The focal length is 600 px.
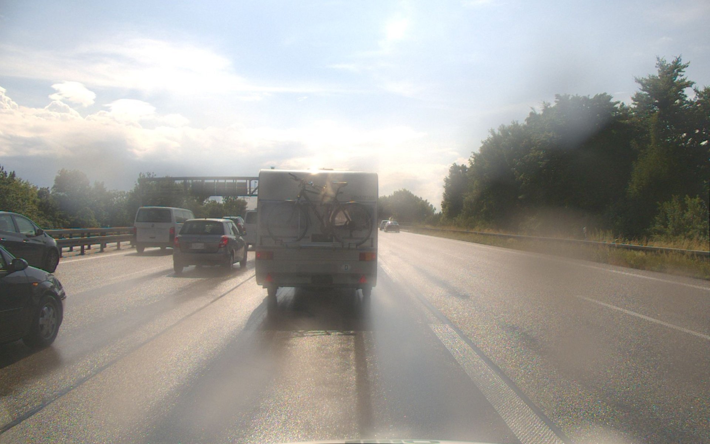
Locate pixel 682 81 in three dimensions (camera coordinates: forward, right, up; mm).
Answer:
(33394, 17968, 7315)

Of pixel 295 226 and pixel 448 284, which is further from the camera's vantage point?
pixel 448 284

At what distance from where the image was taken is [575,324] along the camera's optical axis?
29.2 ft

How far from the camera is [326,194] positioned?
33.2 feet

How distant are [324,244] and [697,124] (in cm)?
2883

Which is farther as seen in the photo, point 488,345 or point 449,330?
point 449,330

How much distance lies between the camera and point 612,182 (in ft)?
113

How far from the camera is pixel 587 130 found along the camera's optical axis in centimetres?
3485

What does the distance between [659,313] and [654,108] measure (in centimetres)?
2569

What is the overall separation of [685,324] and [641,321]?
2.04 ft

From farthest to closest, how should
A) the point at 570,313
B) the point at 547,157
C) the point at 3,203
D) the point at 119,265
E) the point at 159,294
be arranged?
the point at 3,203 > the point at 547,157 > the point at 119,265 > the point at 159,294 > the point at 570,313

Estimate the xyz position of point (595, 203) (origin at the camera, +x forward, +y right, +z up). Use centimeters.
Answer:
(3367, 1325, 80)

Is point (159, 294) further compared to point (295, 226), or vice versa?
point (159, 294)

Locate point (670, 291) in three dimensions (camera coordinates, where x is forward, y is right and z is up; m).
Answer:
(13.44, 6.98, -1.57)

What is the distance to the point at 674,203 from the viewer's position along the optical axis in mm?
25643

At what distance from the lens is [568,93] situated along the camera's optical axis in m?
37.1

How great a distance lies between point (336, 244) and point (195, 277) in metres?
7.27

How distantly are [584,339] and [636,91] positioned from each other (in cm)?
2817

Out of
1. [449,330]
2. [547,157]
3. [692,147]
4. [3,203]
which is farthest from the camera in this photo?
[3,203]

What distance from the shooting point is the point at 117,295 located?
11.7m

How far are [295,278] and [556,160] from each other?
30.2 metres

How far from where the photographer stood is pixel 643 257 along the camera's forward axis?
20.9 m

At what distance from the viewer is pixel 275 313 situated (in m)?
10.1
